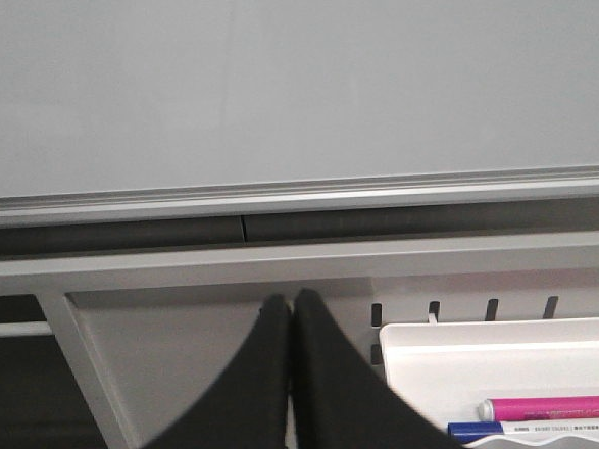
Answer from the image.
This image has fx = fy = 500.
fingertips to the white tray near (x=413, y=347) along approach axis: 0.203 m
fingertip-to-pink pen near (x=552, y=409) distance: 0.286 m
axial distance tip to the blue pen near (x=480, y=431): 0.141 m
gripper lateral delta to the blue pen near (x=480, y=431): Right: 0.116 m
Up/down (gripper camera) from the gripper axis to the blue pen near (x=480, y=431): Down
the white tray near (x=413, y=347) lateral offset from the gripper axis: Right: 0.089 m
